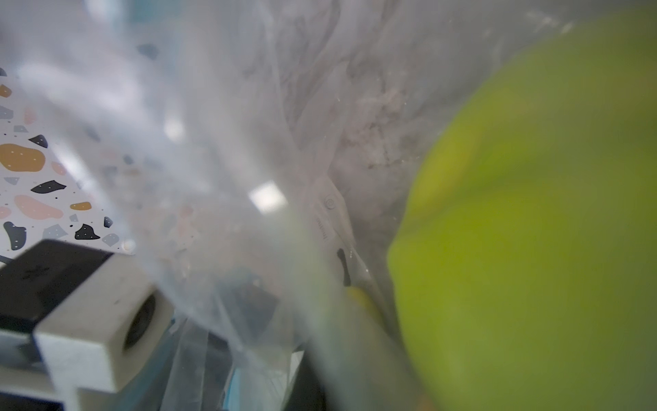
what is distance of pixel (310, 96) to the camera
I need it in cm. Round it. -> 15
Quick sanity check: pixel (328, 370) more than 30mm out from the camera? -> Yes
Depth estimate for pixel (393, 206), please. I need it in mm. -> 112
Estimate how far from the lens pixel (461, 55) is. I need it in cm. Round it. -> 8
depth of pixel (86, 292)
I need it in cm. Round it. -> 7
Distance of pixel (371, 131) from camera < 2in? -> No
